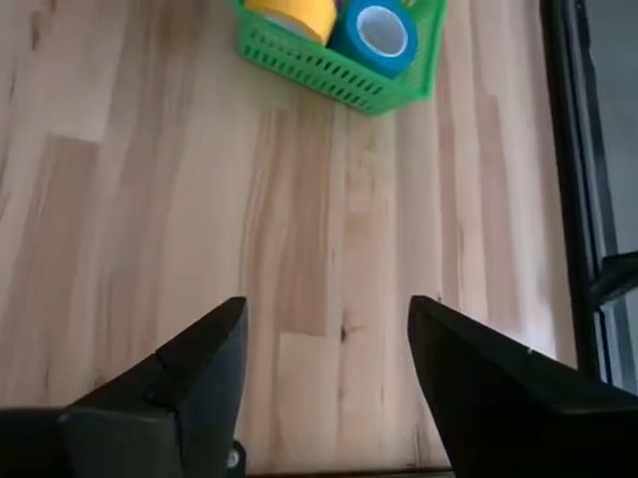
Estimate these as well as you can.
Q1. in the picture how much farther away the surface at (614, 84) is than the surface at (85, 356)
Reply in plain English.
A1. The distance from the camera to the surface at (614, 84) minus the distance to the surface at (85, 356) comes out to 70.1in.

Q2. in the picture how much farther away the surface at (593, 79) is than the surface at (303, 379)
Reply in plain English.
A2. The distance from the camera to the surface at (593, 79) minus the distance to the surface at (303, 379) comes out to 67.0in.

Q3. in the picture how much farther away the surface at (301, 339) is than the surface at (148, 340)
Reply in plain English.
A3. The distance from the camera to the surface at (301, 339) minus the distance to the surface at (148, 340) comes out to 1.5in.

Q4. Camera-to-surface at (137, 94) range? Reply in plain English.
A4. As far as I can tell, the surface at (137, 94) is 11.3in from the camera.

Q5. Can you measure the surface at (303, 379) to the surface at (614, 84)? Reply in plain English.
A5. The straight-line distance between the surface at (303, 379) and the surface at (614, 84) is 91.8in.

